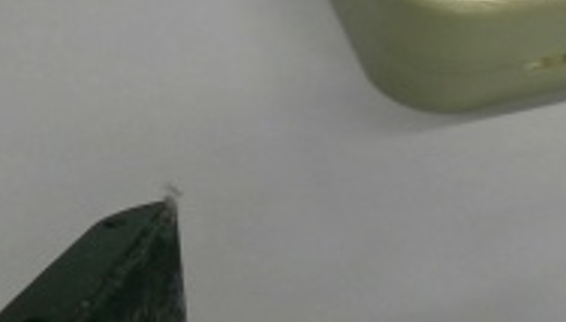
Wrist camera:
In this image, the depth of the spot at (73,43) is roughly 19.2 centimetres.
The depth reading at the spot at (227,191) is 16.0 centimetres.
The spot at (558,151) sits 16.5 centimetres from the camera.
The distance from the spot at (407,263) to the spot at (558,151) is 5.4 centimetres.
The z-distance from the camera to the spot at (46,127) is 17.3 centimetres.
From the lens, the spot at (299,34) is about 19.3 centimetres away.
